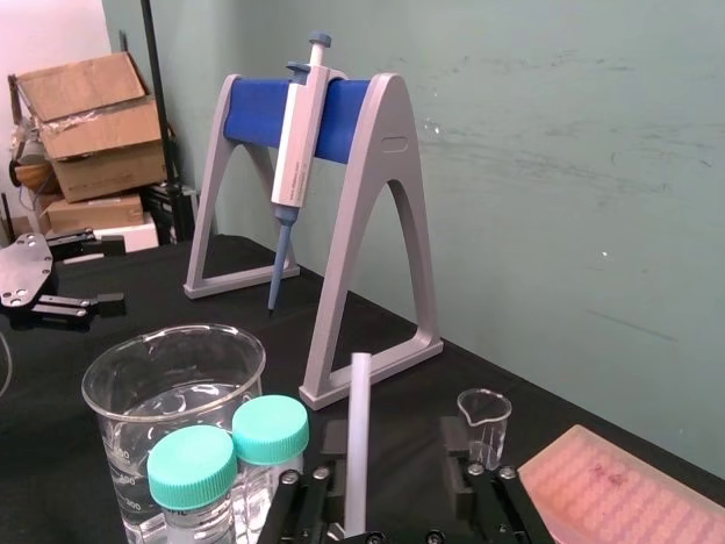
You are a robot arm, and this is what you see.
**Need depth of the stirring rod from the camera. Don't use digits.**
seventeen centimetres

